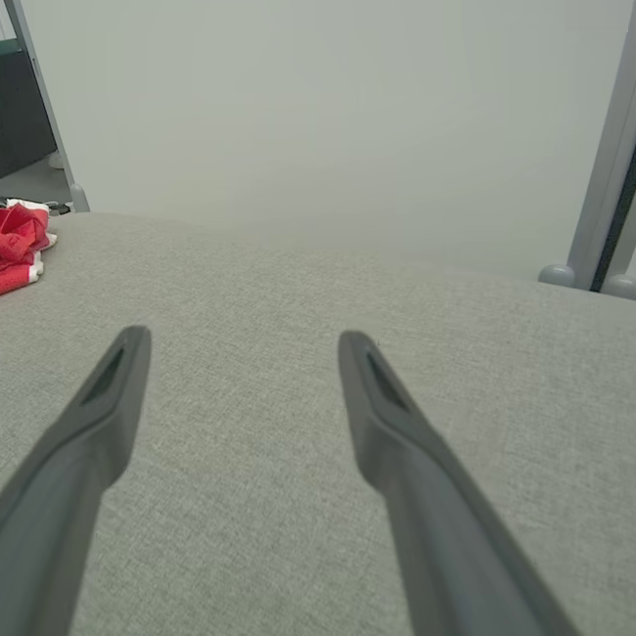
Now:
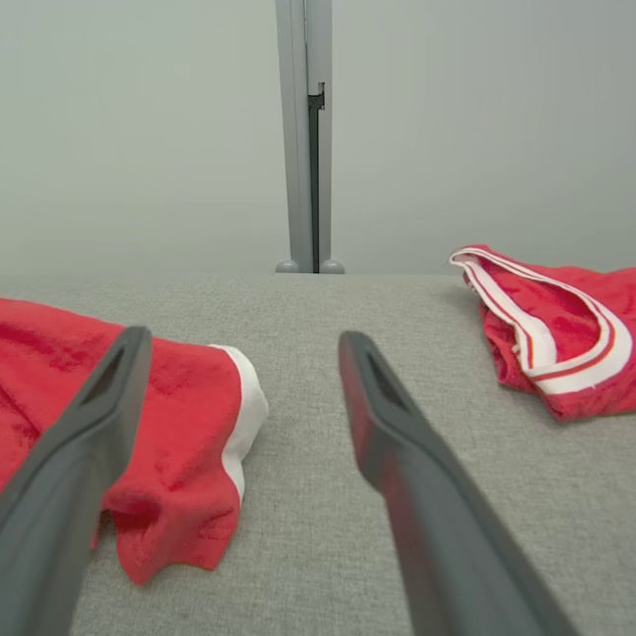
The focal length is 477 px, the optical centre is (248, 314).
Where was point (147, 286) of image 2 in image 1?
[422, 280]
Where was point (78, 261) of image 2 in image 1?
[297, 222]
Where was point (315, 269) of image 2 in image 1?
[595, 284]
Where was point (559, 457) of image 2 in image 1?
out of view
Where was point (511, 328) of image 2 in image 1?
out of view
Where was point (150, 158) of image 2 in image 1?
[413, 114]
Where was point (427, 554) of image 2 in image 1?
on the gripper
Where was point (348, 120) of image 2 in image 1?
out of view
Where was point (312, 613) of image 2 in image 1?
out of view
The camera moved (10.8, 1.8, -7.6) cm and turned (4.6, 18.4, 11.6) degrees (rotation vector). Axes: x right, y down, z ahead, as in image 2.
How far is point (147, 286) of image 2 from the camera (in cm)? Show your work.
Same point in image 1: (422, 280)
Lens distortion: small
With the camera's turn undone = (422, 280) rotated by (-4.6, -18.4, -11.6) degrees = (256, 302)
Parallax in x = 256 - 147 = 109 px
Pixels from centre = 256 - 248 = 8 px
Depth = (focal length · move right - pixels from centre · move ahead) / parallax = (477 · 10.8 - 8 · (-7.6)) / 109 = (5151.6 - (-60.8)) / 109 = 5212.4 / 109 = 47.8 cm
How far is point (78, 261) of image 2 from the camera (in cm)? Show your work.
Same point in image 1: (297, 222)
Lens distortion: small
With the camera's turn undone = (297, 222) rotated by (-4.6, -18.4, -11.6) degrees = (127, 267)
Parallax in x = 127 - 78 = 49 px
Pixels from centre = 127 - 248 = -121 px
Depth = (focal length · move right - pixels from centre · move ahead) / parallax = (477 · 10.8 - (-121) · (-7.6)) / 49 = (5151.6 - 919.6) / 49 = 4232 / 49 = 86.4 cm
